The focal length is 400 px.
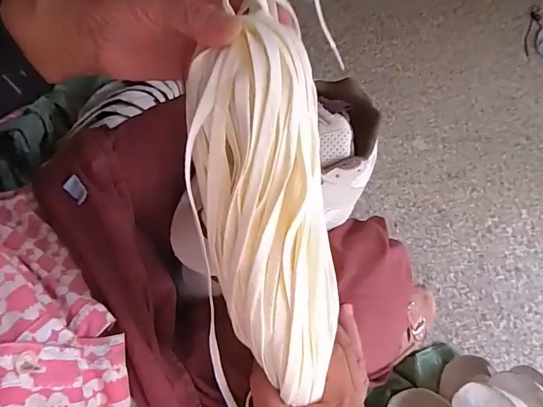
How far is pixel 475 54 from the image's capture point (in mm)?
1168

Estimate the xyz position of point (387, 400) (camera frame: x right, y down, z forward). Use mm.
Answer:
(202, 343, 698)

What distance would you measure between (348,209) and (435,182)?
0.63 metres

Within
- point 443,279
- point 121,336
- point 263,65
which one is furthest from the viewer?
point 443,279

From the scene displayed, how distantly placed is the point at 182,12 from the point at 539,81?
4.023 feet

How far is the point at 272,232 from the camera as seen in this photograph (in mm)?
259

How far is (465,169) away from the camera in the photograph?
0.98 meters

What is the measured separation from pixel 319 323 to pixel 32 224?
0.917 feet

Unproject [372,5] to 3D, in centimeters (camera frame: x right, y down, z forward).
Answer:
(30.1, -59.2, 122.1)

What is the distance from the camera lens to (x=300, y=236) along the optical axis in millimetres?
265

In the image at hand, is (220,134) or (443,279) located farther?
(443,279)

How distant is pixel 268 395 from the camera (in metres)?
0.29

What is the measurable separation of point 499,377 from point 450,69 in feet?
2.91

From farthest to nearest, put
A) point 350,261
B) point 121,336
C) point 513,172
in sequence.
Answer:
point 513,172, point 350,261, point 121,336

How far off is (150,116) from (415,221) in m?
0.66

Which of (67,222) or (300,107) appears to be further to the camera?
(67,222)

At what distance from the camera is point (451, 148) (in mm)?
1011

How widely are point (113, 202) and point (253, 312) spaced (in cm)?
19.5

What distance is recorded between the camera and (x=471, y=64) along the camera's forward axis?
114.6 cm

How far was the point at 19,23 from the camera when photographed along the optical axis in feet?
0.86

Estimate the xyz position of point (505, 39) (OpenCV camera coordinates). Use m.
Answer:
(0.688, -0.481, 1.206)

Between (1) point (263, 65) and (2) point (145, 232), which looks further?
(2) point (145, 232)

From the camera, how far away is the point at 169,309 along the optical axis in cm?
38.1
